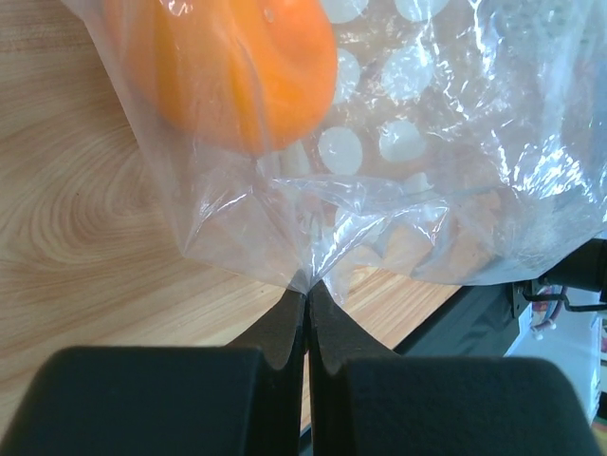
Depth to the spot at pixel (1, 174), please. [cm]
12.5 cm
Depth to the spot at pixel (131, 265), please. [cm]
15.5 cm
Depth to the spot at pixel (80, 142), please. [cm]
13.9 cm
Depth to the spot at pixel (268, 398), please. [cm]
4.1 cm
